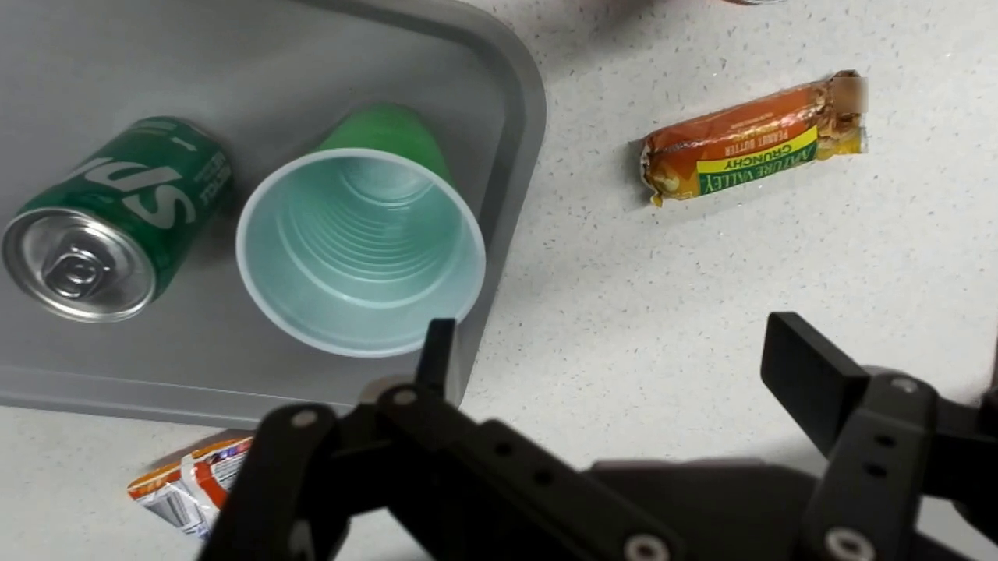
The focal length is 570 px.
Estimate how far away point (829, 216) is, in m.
0.373
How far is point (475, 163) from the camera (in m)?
0.326
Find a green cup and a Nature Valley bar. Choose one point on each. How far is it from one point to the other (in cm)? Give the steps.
Green cup: pixel (359, 250), depth ≈ 28.3 cm
Nature Valley bar: pixel (741, 145), depth ≈ 31.0 cm
Gap in the image plane ≈ 20.9 cm
Depth gap = 31.0 - 28.3 = 2.7 cm
Distance = sqrt(gap in the image plane^2 + depth gap^2) = sqrt(20.9^2 + 2.7^2) = 21.1 cm
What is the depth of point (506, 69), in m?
0.290
